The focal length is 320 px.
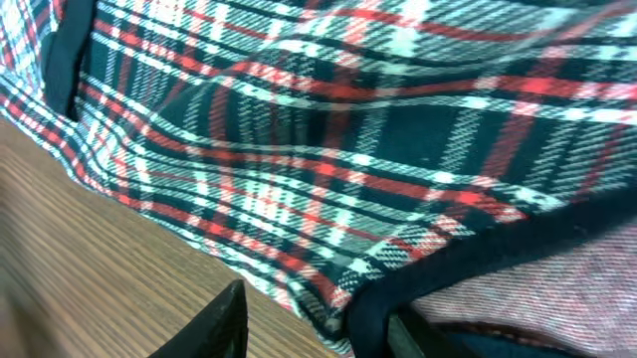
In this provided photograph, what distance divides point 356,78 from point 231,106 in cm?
4.3

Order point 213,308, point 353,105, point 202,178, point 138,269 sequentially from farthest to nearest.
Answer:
point 138,269 > point 202,178 > point 353,105 > point 213,308

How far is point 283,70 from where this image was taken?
0.310 feet

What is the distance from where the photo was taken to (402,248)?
0.099m

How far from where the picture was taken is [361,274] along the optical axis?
0.330ft

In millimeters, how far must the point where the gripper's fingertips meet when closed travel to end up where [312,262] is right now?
18

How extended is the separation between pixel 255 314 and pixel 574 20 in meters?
0.148

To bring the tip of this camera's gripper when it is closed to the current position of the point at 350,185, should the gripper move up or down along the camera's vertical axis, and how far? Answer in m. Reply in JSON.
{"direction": "up", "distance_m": 0.032}

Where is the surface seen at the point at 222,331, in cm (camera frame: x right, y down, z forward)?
(-1.9, 3.2, 6.7)

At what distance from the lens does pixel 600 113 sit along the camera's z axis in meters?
0.077

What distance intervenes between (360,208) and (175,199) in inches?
3.29

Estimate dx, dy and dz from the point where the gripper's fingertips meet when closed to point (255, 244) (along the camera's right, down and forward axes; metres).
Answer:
(-0.022, -0.010, 0.027)

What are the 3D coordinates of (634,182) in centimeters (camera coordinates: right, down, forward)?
(7.4, 0.1, 7.4)

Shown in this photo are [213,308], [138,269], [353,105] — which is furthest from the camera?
[138,269]

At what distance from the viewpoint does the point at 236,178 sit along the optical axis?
0.129 meters

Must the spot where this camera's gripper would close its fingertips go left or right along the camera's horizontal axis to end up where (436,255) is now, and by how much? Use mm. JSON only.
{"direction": "right", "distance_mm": 36}

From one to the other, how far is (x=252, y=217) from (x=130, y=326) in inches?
5.15

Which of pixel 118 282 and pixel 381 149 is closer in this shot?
pixel 381 149

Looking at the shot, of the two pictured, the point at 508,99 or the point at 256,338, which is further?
the point at 256,338

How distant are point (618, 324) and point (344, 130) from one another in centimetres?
8.8

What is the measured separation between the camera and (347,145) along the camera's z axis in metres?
0.107

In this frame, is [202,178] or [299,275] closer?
[299,275]

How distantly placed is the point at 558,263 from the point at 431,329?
4.7 cm

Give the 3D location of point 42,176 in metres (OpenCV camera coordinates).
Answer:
(-0.188, -0.001, 0.219)

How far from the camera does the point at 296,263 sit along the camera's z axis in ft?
0.373

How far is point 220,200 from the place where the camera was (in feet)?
0.436

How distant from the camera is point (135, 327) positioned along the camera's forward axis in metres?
0.189
